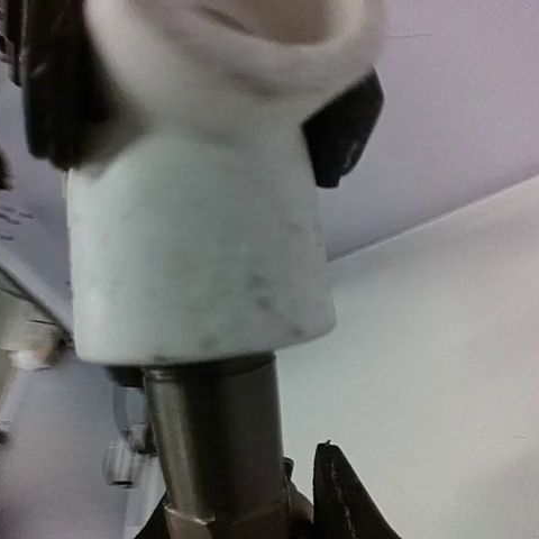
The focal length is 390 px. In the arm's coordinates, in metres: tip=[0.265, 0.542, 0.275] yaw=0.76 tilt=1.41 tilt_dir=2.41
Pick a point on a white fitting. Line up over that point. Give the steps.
White fitting: pixel (199, 247)
Where the gripper would land: (271, 463)
Offset right in the picture ≈ 0.022 m (measured parallel to the ground, though from here the point appears left of the landing spot)
Offset up in the picture ≈ -0.006 m (measured parallel to the ground, though from here the point appears above the landing spot)
Picture right, in the arm's axes = (cos(yaw), sin(yaw)) = (cos(0.76), sin(0.76)) = (0.725, 0.689)
Picture up, in the arm's axes = (-sin(yaw), cos(yaw)) = (-0.689, 0.725)
Move = offset right × picture right + offset up × picture up = 0.022 × (0.725, 0.689) + (-0.006) × (-0.689, 0.725) = (0.020, 0.011) m
Goal = tip + move = (0.265, 0.542) + (0.020, 0.011) = (0.285, 0.553) m
Length of the move = √(0.020² + 0.011²) = 0.023 m
Lined up to begin with (within 0.02 m)? 0.023 ≥ 0.02, so no
